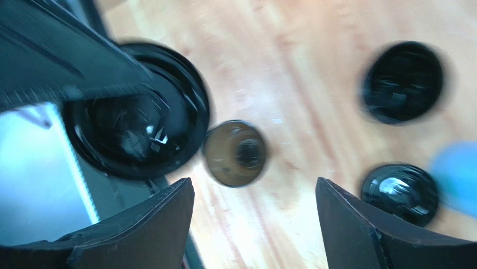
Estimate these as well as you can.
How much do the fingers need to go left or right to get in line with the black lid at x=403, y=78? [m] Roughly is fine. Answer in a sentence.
The off-center distance of the black lid at x=403, y=78 from the gripper centerline is 0.19 m right.

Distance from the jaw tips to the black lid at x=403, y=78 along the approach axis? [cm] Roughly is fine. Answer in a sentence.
Moving straight along its axis, the tool tip reaches the level of the black lid at x=403, y=78 after 22 cm.

